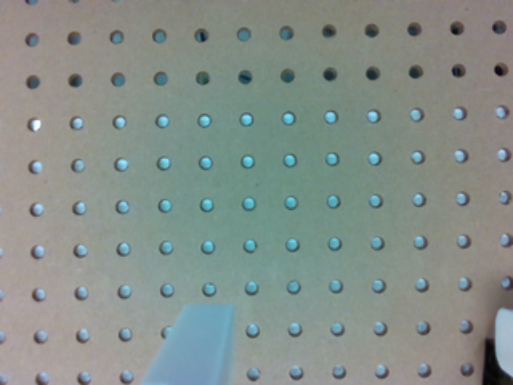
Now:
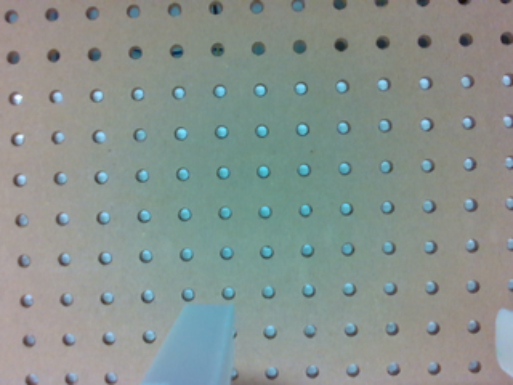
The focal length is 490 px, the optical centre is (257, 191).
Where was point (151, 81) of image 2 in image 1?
[133, 109]
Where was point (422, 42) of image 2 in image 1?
[413, 73]
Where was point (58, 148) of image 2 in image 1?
[35, 178]
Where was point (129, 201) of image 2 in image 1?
[108, 233]
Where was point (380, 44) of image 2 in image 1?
[370, 74]
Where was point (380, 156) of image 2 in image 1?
[370, 189]
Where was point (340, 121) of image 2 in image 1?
[329, 152]
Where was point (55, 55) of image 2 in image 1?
[34, 81]
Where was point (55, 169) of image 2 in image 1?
[31, 200]
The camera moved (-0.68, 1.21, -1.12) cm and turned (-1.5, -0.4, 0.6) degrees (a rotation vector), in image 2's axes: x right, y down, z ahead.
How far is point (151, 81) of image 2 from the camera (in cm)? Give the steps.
In image 1: (133, 109)
Lens distortion: small
Without the rotation = (133, 109) rotated by (1.5, 0.4, -0.6) degrees = (135, 97)
Disparity in x = 135 - 151 = -16 px
Pixels from centre = 135 - 257 = -122 px
Depth = (focal length * move right - pixels from centre * move ahead) / disparity = (490 * (-0.68) - (-122) * (-1.12)) / (-16) = (-333.2 - 136.64) / (-16) = -469.84 / (-16) = 29.4 cm
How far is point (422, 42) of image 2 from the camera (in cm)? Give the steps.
In image 1: (413, 73)
Lens distortion: small
Without the rotation = (413, 73) rotated by (1.5, 0.4, -0.6) degrees = (417, 57)
Disparity in y = 57 - 42 = 15 px
Pixels from centre = 57 - 191 = -134 px
Depth = (focal length * move down - pixels from centre * move ahead) / disparity = (490 * 1.21 - (-134) * (-1.12)) / 15 = (592.9 - 150.08) / 15 = 442.82 / 15 = 29.5 cm
